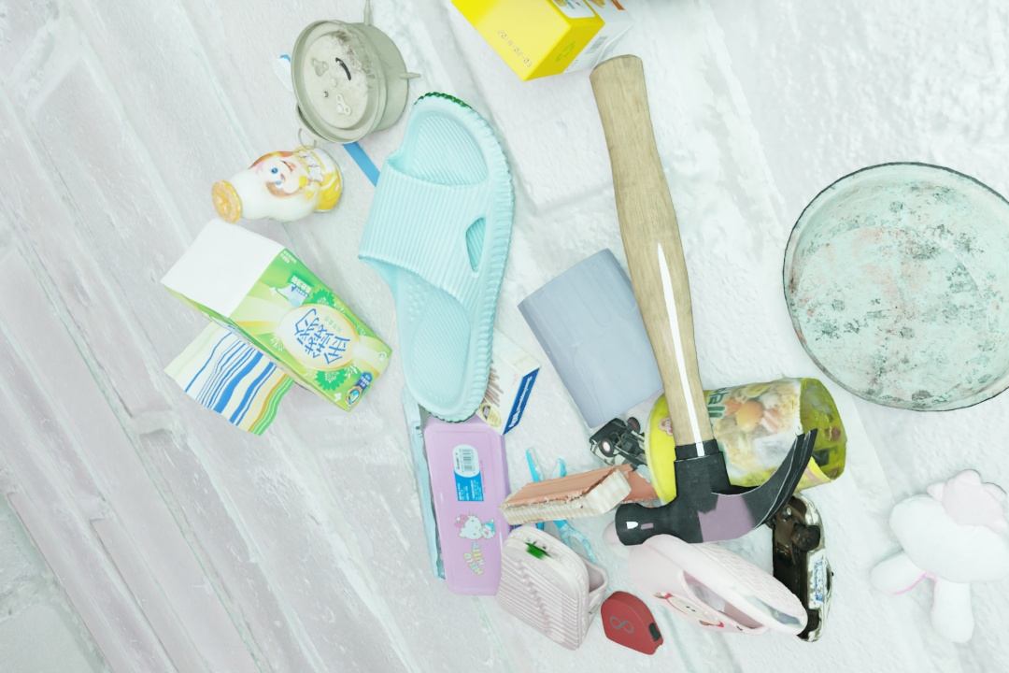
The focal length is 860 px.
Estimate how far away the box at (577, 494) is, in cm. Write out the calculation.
Edge pixels: (501, 514), (649, 483)
Physical span ≈ 12.1 cm
Span in pixels = sqrt((649 - 501)^2 + (514 - 483)^2) = 151 px
Distance from the camera = focal length * physical span / span in pixels = 860 * 12.1 / 151 = 68.9 cm
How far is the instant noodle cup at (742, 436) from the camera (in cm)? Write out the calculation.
Edge pixels: (644, 448), (845, 430)
Physical span ≈ 13.5 cm
Span in pixels = sqrt((845 - 644)^2 + (448 - 430)^2) = 202 px
Distance from the camera = focal length * physical span / span in pixels = 860 * 13.5 / 202 = 57.5 cm
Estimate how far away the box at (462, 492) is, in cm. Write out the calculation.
Edge pixels: (404, 388), (494, 594)
Physical span ≈ 22.2 cm
Span in pixels = sqrt((494 - 404)^2 + (594 - 388)^2) = 225 px
Distance from the camera = focal length * physical span / span in pixels = 860 * 22.2 / 225 = 84.9 cm
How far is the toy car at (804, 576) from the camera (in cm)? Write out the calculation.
Edge pixels: (788, 499), (817, 640)
Physical span ≈ 10.3 cm
Span in pixels = sqrt((817 - 788)^2 + (640 - 499)^2) = 144 px
Distance from the camera = focal length * physical span / span in pixels = 860 * 10.3 / 144 = 61.5 cm
